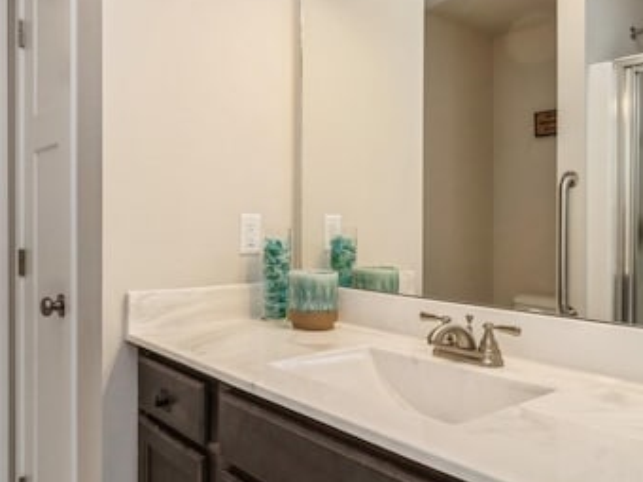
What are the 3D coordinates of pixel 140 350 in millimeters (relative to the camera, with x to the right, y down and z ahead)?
(-472, 284, 1461)

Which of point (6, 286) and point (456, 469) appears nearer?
point (456, 469)

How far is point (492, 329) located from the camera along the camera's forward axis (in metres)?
1.27

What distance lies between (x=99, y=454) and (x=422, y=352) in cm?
87

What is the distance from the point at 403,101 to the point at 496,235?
45cm

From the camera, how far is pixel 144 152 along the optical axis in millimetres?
1482

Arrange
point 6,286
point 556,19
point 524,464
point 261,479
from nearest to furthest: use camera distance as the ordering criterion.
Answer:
point 524,464
point 261,479
point 556,19
point 6,286

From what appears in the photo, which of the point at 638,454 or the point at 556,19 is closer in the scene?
the point at 638,454

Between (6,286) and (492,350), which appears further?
(6,286)

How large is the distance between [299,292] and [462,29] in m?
0.77

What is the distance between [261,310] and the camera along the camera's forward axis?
5.63 feet

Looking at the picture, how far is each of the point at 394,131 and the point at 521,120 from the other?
36 centimetres

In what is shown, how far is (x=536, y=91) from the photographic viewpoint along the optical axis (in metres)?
1.32

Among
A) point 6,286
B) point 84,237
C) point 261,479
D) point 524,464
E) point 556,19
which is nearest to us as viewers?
point 524,464

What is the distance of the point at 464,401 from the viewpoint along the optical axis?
118cm

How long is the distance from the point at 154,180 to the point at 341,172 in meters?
0.55

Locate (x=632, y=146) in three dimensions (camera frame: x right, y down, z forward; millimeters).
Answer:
(585, -181, 1190)

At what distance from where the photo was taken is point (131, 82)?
1456 millimetres

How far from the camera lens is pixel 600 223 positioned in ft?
4.05

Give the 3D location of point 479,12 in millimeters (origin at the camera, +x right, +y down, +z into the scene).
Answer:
(363, -540, 1421)

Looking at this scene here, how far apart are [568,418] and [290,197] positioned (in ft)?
3.66

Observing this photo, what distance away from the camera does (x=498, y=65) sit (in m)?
1.37

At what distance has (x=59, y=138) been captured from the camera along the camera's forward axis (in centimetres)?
166
